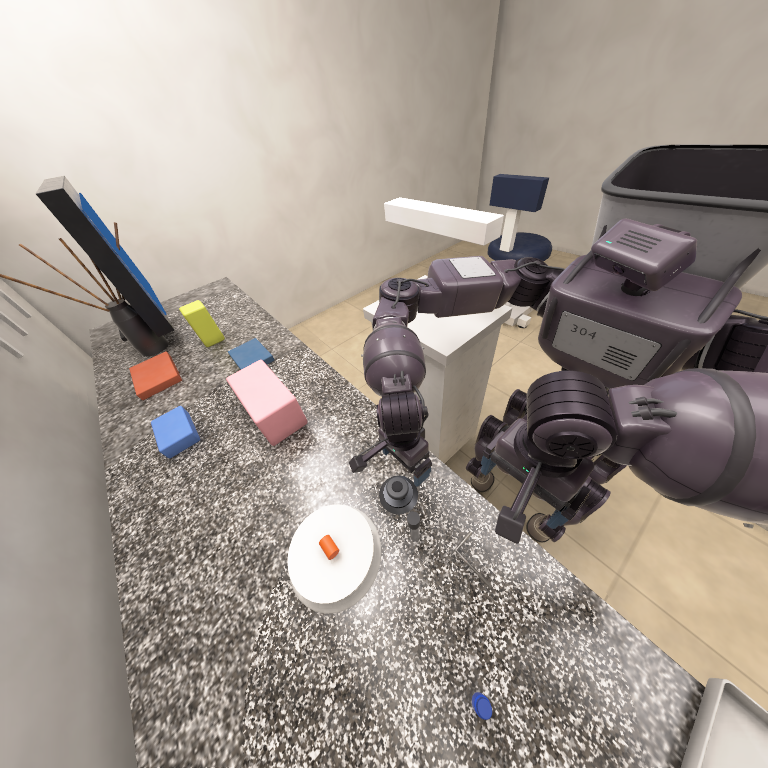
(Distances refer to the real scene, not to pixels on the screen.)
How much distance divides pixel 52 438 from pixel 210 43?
234.7 cm

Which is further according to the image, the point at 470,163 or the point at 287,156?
the point at 470,163

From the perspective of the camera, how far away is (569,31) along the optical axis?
99.46 inches

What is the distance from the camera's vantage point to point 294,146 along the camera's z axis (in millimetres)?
2186

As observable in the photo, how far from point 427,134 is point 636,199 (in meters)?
3.181

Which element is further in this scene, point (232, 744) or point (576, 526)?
point (576, 526)

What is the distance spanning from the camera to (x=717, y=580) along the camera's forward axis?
121.3cm

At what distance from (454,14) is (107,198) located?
3.252 m

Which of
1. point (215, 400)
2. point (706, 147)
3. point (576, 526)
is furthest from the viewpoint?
point (576, 526)

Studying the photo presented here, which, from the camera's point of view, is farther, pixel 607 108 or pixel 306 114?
pixel 607 108

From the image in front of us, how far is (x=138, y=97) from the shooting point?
5.215 feet

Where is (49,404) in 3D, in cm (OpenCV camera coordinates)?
(-154.7, 9.5, 128.4)

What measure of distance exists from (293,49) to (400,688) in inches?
127.32

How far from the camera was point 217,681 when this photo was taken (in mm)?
515

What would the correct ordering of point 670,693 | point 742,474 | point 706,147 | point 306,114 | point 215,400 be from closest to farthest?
1. point 742,474
2. point 670,693
3. point 706,147
4. point 215,400
5. point 306,114

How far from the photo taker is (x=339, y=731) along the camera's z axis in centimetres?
45.9

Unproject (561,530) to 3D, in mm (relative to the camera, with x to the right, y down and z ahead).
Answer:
(721, 595, 1128)

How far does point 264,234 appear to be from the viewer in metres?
2.358

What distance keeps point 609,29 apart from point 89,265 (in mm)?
4466

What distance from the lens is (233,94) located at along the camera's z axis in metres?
1.828

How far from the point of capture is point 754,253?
0.516 metres

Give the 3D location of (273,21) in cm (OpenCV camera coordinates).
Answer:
(-71.0, -232.8, 178.2)

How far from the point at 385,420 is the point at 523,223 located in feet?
14.143
